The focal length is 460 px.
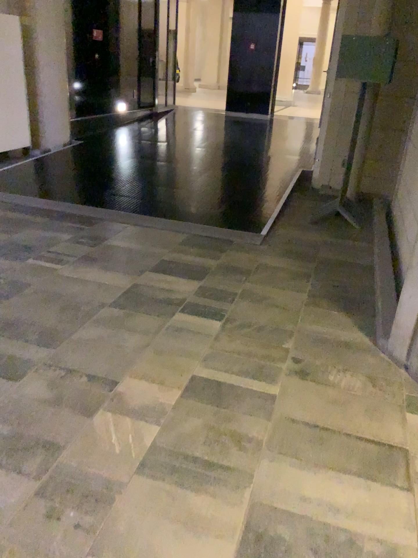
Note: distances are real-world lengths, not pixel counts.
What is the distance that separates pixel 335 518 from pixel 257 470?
0.33 metres

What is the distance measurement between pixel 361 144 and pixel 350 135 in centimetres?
15

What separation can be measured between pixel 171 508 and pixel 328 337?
59.5 inches

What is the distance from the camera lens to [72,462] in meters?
1.84

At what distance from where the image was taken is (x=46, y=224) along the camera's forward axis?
14.6 ft

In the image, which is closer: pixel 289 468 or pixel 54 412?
pixel 289 468

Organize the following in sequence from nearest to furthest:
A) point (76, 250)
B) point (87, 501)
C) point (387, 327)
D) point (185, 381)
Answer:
point (87, 501) < point (185, 381) < point (387, 327) < point (76, 250)

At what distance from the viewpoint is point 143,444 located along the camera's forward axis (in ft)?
6.39

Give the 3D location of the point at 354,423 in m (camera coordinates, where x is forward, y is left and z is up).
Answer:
(2.15, -0.68, -0.69)

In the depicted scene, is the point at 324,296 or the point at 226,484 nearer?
the point at 226,484

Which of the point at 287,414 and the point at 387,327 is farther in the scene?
the point at 387,327

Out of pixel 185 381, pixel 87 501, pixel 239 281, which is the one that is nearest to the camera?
pixel 87 501

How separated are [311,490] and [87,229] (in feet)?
10.8

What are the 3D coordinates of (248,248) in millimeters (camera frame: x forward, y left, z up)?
(4156, -359, 219)

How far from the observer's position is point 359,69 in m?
4.50

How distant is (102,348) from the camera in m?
2.58

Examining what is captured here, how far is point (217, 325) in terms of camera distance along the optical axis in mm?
2898

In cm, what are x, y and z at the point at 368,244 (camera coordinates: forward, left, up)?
(434, -150, 27)

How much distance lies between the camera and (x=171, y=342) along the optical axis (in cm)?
268

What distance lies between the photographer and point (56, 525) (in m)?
1.59

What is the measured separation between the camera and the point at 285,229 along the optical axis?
4.71m

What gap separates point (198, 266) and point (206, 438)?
1901 millimetres

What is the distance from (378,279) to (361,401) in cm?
148
